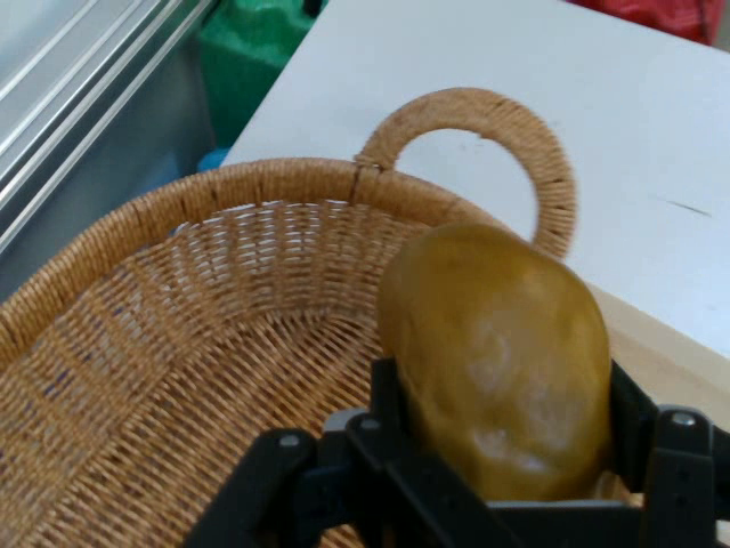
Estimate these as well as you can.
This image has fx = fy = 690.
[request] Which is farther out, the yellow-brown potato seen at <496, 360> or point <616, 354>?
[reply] Point <616, 354>.
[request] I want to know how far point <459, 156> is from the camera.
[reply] About 0.467 meters.
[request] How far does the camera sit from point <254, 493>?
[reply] About 0.115 meters.
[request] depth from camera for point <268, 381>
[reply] About 0.347 meters.
